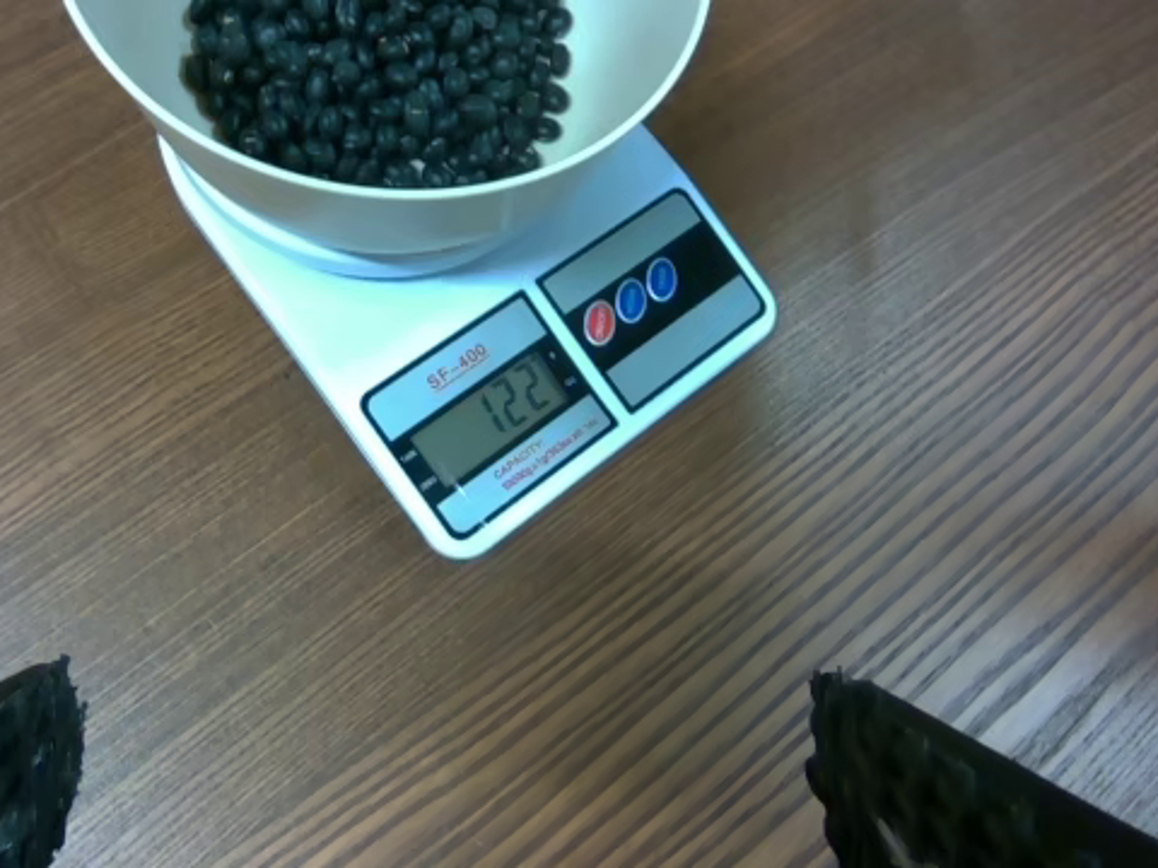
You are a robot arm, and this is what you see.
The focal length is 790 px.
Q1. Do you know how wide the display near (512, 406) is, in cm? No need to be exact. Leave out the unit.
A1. 2

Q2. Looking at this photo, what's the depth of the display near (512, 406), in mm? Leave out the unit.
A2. 256

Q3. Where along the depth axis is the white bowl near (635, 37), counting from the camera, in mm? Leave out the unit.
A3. 229

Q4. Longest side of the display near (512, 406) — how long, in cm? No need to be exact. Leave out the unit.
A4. 5

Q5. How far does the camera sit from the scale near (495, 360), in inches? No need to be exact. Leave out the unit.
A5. 10

